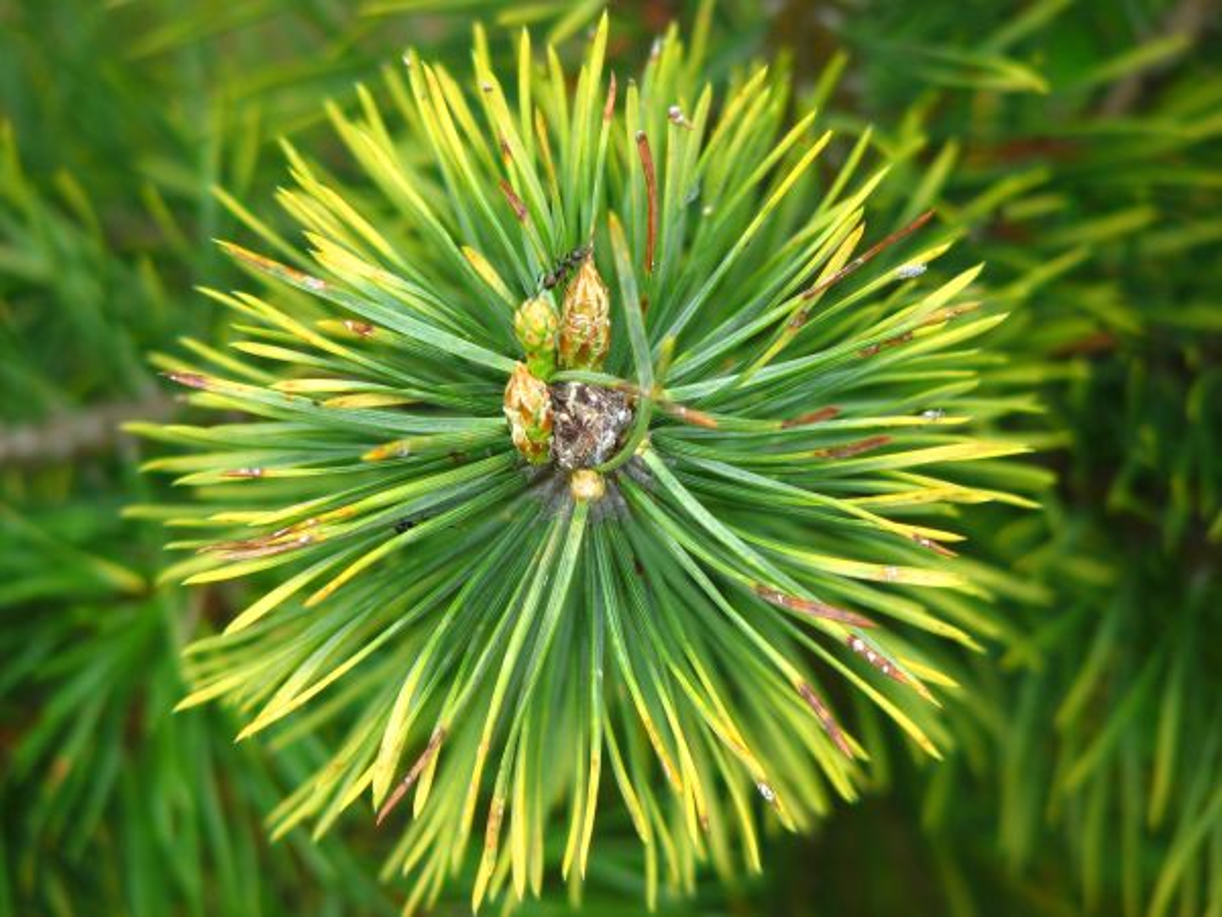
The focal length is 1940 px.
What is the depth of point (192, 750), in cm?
21.3
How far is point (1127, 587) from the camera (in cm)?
22.0
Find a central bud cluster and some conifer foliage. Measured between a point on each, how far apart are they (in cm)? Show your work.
Central bud cluster: at (567, 404), depth ≈ 16.4 cm
Conifer foliage: at (587, 469), depth ≈ 16.4 cm
Gap across the image ≈ 0.6 cm
Depth gap = 16.4 - 16.4 = 0.0 cm
Distance = sqrt(gap across the image^2 + depth gap^2) = sqrt(0.6^2 + 0.0^2) = 0.6 cm
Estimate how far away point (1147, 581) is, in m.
0.222
